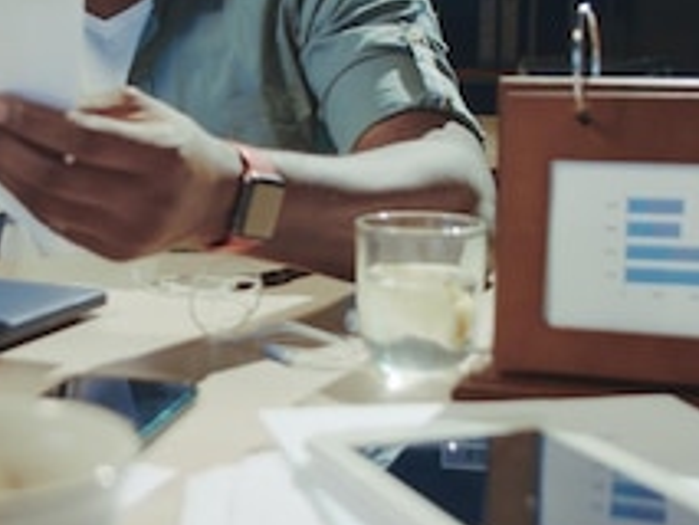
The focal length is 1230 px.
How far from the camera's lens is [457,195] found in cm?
118

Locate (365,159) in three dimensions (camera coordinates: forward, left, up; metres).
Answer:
(1.16, -0.01, 0.10)

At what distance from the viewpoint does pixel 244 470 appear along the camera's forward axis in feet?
2.15

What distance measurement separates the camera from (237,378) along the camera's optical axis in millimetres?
855

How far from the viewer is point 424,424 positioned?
689mm

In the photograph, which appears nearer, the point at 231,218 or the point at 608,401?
the point at 608,401

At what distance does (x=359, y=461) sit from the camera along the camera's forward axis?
609mm

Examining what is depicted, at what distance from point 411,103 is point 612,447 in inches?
33.2

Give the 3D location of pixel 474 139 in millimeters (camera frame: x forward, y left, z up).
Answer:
(1372, -131, 135)

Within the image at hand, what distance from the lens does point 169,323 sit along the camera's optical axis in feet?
3.34

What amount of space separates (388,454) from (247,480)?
76 millimetres

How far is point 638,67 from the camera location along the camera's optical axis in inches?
137

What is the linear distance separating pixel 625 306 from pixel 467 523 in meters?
0.32

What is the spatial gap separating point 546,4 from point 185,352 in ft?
10.4

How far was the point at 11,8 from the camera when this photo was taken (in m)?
0.72

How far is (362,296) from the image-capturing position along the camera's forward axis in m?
0.88

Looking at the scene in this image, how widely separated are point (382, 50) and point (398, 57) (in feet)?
0.08

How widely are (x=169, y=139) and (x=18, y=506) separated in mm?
517

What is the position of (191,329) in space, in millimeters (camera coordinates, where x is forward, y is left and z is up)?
(998, 129, -55)
